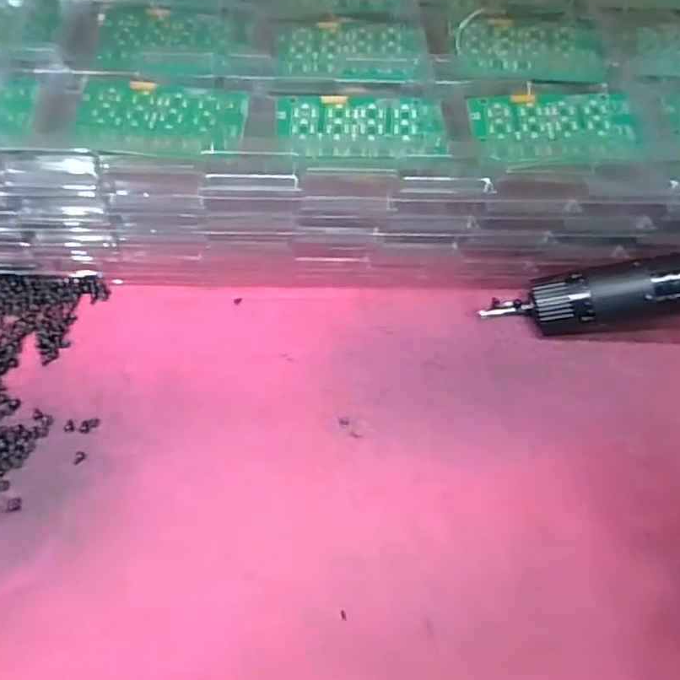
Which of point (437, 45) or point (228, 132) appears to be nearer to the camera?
point (228, 132)

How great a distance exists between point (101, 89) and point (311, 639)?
0.301m

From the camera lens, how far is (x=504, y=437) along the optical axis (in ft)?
1.176

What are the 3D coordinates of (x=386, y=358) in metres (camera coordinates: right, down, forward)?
(0.026, 0.005, 0.369)

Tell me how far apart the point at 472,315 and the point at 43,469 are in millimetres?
256

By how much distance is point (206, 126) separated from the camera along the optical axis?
12.52 inches

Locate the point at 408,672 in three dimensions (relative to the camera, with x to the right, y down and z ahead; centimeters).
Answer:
(2.8, 14.1, 30.9)

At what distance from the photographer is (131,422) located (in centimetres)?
33.9

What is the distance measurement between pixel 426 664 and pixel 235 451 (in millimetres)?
129

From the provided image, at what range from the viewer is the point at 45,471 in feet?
1.062

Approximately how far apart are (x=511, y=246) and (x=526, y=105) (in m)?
0.085

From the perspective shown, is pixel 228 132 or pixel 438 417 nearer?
pixel 228 132

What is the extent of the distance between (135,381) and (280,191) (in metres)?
0.135

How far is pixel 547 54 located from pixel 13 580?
41.5 centimetres

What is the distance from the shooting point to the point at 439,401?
14.29 inches

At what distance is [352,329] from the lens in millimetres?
372

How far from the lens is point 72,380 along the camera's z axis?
1.124 ft

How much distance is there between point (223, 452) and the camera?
335mm

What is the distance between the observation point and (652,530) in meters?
0.349

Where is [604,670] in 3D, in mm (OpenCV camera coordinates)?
(119, 144, 324)
